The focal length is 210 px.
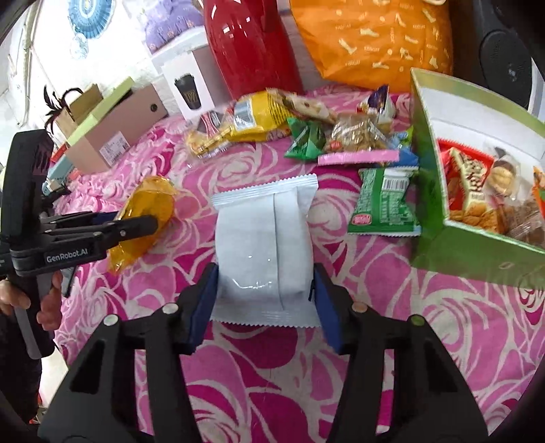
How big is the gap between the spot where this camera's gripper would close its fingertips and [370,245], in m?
0.081

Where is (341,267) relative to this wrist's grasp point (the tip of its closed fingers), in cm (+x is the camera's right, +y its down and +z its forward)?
(5.5, 0.1, 1.0)

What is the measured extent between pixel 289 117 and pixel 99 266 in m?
0.311

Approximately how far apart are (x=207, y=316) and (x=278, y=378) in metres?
0.071

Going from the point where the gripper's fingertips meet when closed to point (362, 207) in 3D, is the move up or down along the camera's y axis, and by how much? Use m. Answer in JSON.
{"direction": "up", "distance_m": 0.042}

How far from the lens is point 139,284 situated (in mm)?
181

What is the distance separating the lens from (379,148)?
0.152 metres

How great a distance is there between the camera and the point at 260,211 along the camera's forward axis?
12.5 cm

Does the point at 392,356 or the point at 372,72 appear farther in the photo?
the point at 372,72

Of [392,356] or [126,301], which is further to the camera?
[126,301]

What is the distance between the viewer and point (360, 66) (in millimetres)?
215

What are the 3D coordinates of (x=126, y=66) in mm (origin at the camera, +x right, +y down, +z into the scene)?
(-406, -440, 405)

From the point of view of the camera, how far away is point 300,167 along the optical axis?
8.27 inches

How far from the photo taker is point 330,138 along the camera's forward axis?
0.591 ft

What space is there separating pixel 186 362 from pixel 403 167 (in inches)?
9.30

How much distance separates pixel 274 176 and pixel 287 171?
15 millimetres

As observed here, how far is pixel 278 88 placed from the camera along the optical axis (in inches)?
11.42

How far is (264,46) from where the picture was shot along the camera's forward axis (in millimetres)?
238

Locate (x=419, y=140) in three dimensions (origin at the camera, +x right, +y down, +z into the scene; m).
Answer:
(0.141, -0.067, 0.141)

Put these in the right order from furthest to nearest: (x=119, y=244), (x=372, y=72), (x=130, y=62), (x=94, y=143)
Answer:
(x=130, y=62) → (x=94, y=143) → (x=372, y=72) → (x=119, y=244)

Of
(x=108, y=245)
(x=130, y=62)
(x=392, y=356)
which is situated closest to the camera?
(x=392, y=356)

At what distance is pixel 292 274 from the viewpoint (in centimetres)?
10.3

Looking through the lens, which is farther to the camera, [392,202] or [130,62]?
[130,62]

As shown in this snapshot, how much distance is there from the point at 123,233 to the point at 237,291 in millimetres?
112

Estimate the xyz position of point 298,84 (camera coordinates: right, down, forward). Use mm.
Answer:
(59, -219, 300)

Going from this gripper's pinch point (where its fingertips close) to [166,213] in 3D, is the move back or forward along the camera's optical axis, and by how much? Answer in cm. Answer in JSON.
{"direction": "forward", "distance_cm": 6.1}

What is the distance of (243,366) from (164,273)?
11.4cm
